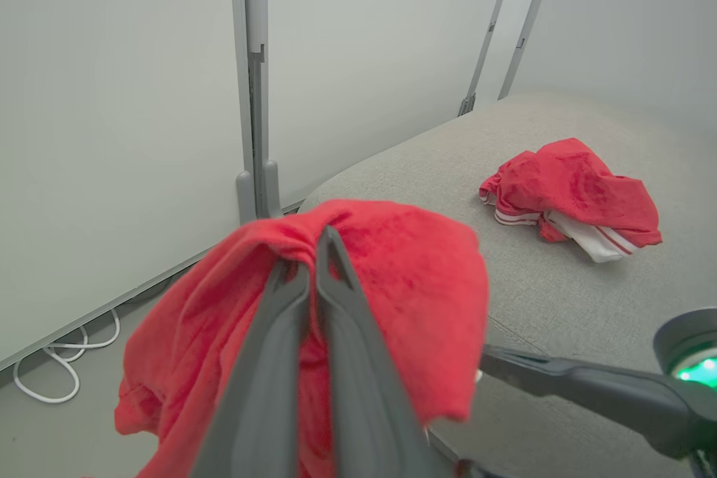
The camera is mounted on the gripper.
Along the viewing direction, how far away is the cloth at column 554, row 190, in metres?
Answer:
0.417 m, roughly.
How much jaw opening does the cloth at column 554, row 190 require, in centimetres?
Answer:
roughly 11.3 cm
